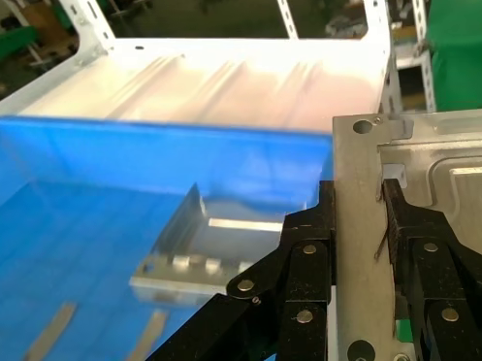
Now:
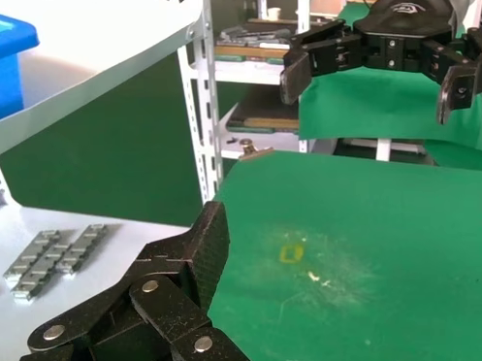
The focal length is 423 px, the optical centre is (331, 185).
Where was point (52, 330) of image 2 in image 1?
on the gripper
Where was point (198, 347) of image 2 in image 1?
on the gripper
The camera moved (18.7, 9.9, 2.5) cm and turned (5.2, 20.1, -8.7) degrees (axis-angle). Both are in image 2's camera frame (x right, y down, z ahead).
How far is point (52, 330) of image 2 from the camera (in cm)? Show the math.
In image 1: it moves with the camera, so can't triangulate
Estimated depth ≈ 9.3 cm
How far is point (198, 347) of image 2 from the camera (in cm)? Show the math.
In image 1: it moves with the camera, so can't triangulate
Estimated depth ≈ 8.7 cm
